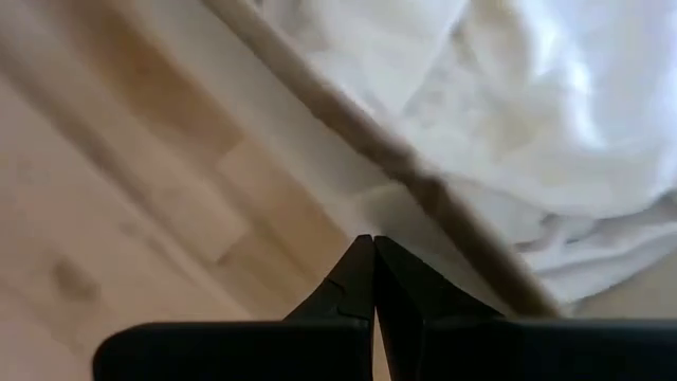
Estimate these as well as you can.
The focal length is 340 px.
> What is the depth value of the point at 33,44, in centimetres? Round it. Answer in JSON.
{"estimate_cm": 25}
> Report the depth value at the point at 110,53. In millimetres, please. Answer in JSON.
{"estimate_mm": 251}
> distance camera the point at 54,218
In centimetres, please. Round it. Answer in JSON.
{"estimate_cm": 24}
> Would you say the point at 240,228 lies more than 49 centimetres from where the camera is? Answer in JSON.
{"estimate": false}
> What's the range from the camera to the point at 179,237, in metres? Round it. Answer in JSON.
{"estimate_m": 0.25}
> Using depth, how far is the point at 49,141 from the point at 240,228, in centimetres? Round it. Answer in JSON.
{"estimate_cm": 15}
